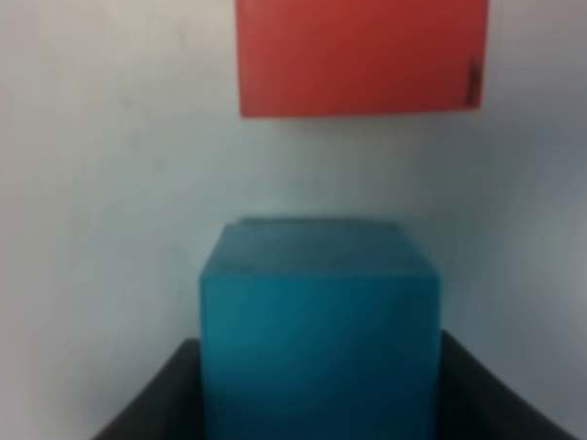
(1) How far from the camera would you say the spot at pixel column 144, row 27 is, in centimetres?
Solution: I'd say 12.9 cm.
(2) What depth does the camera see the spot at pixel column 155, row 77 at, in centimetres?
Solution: 13.2 cm, roughly.
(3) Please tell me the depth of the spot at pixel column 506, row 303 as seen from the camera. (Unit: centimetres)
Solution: Approximately 14.9 cm.
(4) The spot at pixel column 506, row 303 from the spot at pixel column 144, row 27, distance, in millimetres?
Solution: I get 108 mm.
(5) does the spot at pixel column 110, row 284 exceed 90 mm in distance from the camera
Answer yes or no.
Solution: yes
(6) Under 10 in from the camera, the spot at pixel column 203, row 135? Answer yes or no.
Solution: yes
